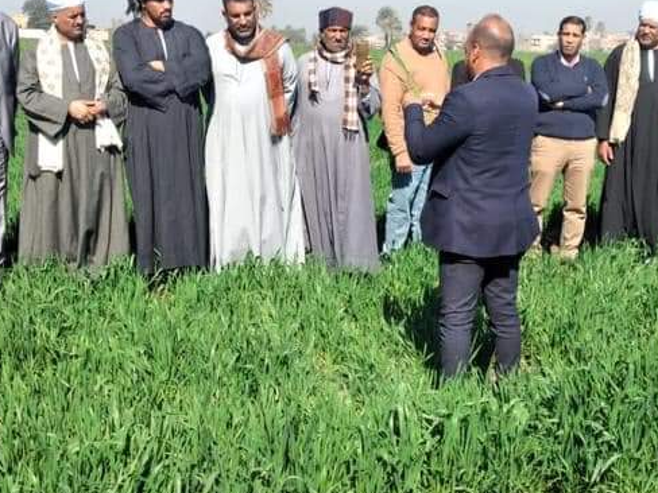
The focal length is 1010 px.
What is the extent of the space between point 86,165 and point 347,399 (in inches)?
101

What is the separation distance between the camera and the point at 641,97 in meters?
6.69

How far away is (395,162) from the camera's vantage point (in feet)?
20.7

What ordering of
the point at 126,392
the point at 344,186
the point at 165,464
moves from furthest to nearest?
the point at 344,186 > the point at 126,392 > the point at 165,464

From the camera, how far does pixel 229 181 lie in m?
5.88

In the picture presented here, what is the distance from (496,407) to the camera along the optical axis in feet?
11.2

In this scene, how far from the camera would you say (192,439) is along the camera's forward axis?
3.27m

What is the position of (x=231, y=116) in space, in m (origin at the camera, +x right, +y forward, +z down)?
(-0.56, 5.82, -0.75)

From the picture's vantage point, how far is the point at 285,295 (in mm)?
5235

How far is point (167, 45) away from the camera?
564 centimetres

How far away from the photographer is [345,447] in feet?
10.6

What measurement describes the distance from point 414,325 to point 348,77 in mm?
1800

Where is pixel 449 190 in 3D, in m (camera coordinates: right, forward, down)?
(0.48, 4.03, -0.22)

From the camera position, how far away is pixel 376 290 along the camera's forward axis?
5.39m

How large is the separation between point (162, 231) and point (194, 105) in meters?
0.74

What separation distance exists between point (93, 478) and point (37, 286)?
7.83 feet

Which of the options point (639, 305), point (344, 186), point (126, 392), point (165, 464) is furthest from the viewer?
point (344, 186)

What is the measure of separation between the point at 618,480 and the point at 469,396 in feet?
1.97

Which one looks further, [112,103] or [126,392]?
[112,103]

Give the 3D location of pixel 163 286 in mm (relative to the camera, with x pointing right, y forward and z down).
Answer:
(-909, 5565, 220)

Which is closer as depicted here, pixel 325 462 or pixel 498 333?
pixel 325 462

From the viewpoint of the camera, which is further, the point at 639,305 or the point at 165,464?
the point at 639,305

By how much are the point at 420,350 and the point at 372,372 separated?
0.39 m
